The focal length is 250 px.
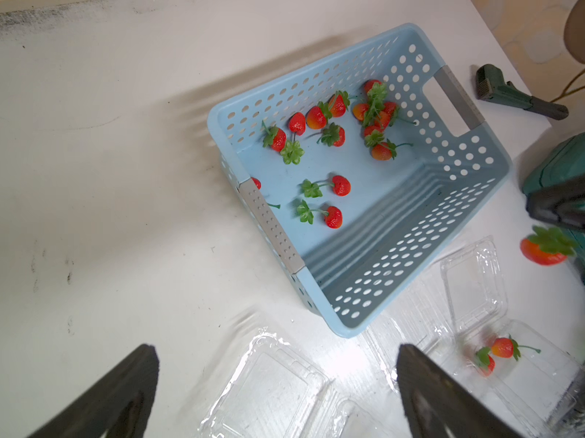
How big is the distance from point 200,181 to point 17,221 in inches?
6.47

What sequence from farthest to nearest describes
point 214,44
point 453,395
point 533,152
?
point 533,152, point 214,44, point 453,395

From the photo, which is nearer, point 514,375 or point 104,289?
point 104,289

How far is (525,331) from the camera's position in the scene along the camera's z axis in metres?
0.363

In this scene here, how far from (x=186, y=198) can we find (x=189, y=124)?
0.085m

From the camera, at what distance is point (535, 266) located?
0.399 meters

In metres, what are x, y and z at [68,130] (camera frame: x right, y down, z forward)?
(-0.230, -0.085, 0.237)

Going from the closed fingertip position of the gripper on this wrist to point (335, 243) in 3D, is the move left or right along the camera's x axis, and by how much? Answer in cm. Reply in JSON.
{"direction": "right", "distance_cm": 5.6}

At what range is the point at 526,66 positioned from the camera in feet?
1.784

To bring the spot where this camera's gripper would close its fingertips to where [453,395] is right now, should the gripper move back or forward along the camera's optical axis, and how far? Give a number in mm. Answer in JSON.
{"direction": "back", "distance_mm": 25}

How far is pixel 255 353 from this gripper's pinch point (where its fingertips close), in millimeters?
172

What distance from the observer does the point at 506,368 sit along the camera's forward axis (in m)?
0.339

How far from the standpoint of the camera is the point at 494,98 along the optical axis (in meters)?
0.446

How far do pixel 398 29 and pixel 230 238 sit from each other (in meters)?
0.310

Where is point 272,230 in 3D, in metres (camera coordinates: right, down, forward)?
(-0.016, 0.009, 0.196)

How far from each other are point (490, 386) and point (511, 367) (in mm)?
45

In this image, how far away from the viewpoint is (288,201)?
292 millimetres

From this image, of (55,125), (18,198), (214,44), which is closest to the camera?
(18,198)

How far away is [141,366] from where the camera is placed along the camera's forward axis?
0.271ft

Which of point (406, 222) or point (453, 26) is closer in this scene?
point (406, 222)

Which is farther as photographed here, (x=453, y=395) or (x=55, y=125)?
(x=55, y=125)

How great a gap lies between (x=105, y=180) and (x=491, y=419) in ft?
1.006

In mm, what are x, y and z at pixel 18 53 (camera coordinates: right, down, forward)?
(-287, -162, 237)

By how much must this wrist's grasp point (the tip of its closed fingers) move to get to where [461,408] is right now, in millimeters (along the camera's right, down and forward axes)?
(49, -4, -29)

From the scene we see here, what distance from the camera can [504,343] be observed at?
1.104 ft

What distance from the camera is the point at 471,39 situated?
1.597 ft

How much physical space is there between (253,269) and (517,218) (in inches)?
16.79
